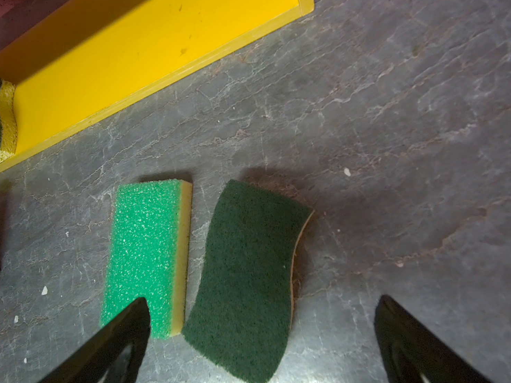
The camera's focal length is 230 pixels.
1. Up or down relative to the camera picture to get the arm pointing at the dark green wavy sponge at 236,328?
down
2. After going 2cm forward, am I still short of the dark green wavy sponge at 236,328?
Yes.
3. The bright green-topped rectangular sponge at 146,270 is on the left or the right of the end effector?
left
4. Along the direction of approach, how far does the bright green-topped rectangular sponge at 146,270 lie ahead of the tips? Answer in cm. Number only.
7.5
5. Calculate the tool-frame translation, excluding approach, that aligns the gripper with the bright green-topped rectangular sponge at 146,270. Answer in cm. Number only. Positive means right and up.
-8.7, -5.8
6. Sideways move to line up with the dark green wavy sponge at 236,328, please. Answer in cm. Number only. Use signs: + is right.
-1.2
